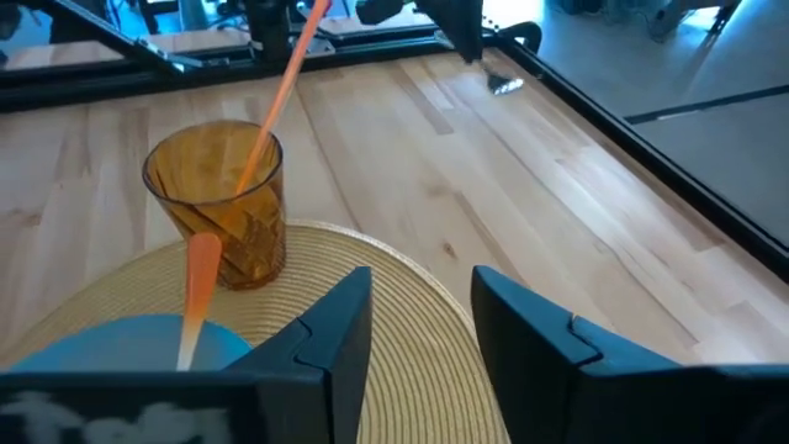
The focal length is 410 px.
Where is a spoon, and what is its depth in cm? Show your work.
Location: (204, 248)
Edges: (195, 348), (206, 231)
Apparent span = sqrt((206 - 195)^2 + (348 - 231)^2) = 118 px
Actual span ≈ 6.8 cm
Distance = focal length * actual span / apparent span = 410 * 6.8 / 118 = 23.6 cm
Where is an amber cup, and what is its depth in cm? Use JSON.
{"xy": [192, 168], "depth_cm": 29.3}
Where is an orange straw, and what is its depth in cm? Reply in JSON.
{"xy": [264, 141], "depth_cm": 28.6}
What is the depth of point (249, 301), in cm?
32.4
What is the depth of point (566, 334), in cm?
6.9
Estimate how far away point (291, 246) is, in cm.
36.4
